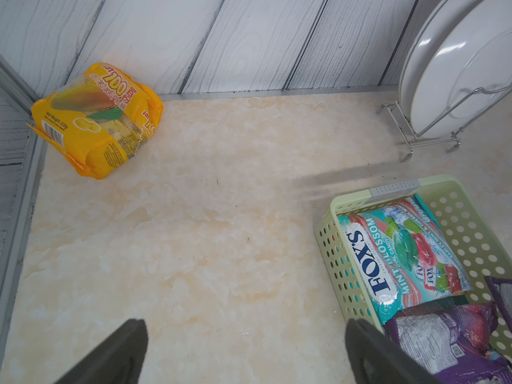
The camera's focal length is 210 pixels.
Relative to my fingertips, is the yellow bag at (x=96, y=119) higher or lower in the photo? higher
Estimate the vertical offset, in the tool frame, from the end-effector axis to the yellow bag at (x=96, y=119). 47 mm up
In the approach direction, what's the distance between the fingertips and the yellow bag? 288 mm
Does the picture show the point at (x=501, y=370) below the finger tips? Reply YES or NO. YES
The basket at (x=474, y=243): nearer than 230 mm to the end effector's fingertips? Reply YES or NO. NO
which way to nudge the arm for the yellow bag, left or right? left
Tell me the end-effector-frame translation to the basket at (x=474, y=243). 326 mm right / 92 mm down / 180 mm forward
